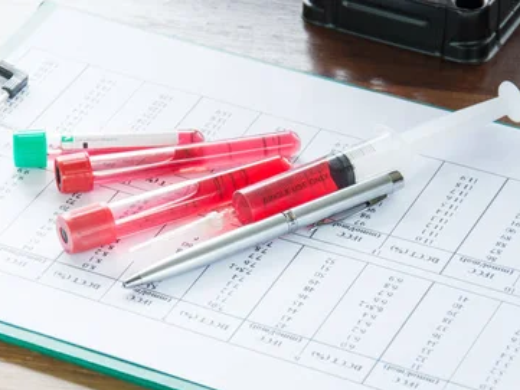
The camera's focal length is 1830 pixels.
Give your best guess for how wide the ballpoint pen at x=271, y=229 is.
0.01 m
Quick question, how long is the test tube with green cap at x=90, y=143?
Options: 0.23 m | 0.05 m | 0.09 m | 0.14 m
0.09 m
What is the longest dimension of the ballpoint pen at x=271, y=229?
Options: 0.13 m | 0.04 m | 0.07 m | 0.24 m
0.13 m
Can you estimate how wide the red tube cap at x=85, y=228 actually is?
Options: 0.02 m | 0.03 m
0.02 m
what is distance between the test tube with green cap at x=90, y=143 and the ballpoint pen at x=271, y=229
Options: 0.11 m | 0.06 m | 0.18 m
0.11 m
